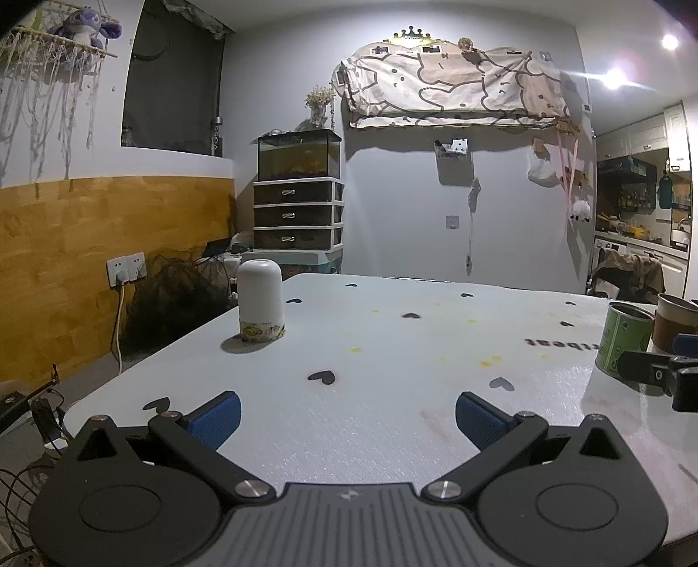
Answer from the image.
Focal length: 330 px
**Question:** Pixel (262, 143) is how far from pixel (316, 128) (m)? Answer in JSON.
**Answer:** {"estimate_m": 0.227}

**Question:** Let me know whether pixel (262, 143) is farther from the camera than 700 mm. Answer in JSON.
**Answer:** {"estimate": true}

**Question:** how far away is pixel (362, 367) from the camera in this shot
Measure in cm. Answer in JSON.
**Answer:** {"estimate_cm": 35.9}

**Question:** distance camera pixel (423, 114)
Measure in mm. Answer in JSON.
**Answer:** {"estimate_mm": 1089}

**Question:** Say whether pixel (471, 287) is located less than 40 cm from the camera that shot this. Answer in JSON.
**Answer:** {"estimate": false}

